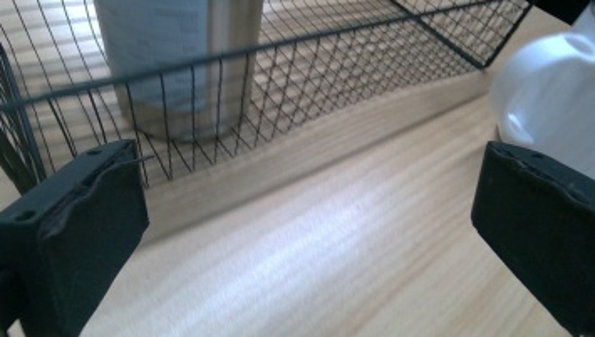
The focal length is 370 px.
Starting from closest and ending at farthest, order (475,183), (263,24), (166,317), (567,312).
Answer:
(567,312) < (166,317) < (475,183) < (263,24)

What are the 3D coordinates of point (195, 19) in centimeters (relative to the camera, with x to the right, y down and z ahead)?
(-4.6, -6.8, 16.2)

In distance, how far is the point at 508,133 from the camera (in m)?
0.249

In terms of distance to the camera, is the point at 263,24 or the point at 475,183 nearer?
the point at 475,183

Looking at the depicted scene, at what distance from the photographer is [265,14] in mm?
336

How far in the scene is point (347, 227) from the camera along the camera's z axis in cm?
20.7

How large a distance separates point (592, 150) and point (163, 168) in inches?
10.25

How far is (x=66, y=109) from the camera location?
0.724 feet

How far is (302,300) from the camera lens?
17.7cm

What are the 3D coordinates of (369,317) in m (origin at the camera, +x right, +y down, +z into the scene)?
(0.035, 0.072, 0.177)

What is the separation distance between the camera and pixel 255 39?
0.201 metres

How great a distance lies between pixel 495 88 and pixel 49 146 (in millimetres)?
281

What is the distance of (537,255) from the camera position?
0.077 meters

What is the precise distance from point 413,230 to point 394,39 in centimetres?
21.0

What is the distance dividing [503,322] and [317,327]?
9.7 cm

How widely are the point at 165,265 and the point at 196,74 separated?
0.317ft

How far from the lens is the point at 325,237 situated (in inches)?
7.89

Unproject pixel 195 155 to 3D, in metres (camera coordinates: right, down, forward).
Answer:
(-0.062, -0.008, 0.218)

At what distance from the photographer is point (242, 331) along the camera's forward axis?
163mm

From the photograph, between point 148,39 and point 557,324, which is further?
point 557,324

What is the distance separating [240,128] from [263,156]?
0.026 m

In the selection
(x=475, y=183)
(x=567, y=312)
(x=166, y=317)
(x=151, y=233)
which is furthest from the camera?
(x=475, y=183)

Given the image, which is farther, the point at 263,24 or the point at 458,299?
the point at 263,24
